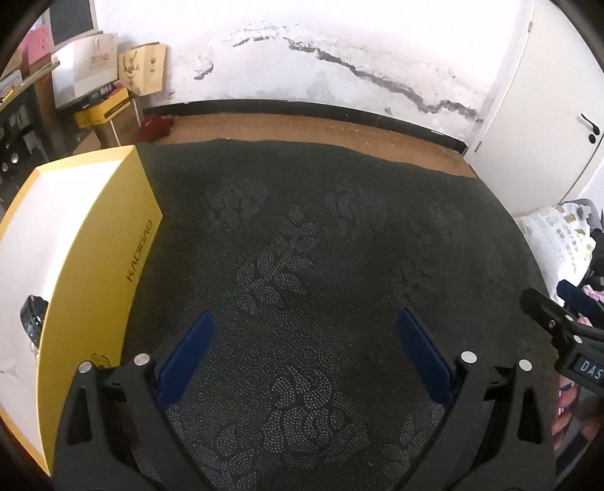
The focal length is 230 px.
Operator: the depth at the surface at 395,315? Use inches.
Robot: 8.8 in
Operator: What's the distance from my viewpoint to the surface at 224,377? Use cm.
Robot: 17.1 cm
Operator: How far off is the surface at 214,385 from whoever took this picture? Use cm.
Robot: 16.5 cm
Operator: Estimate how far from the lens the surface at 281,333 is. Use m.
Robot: 0.202 m
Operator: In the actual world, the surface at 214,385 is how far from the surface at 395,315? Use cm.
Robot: 19.1 cm
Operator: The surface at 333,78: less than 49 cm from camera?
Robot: no
